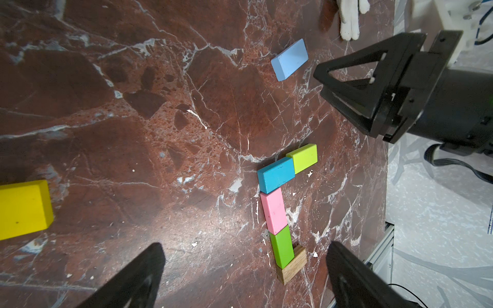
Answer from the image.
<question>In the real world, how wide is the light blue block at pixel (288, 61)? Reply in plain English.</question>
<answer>The light blue block at pixel (288, 61) measures 3.1 cm across.</answer>
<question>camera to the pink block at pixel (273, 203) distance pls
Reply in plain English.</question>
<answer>The pink block at pixel (273, 203) appears at a camera distance of 24.3 cm.</answer>
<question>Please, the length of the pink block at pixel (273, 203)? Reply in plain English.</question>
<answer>A ruler laid along the pink block at pixel (273, 203) would read about 6.0 cm.</answer>
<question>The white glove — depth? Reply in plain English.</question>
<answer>By my estimate, the white glove is 32.4 cm from the camera.</answer>
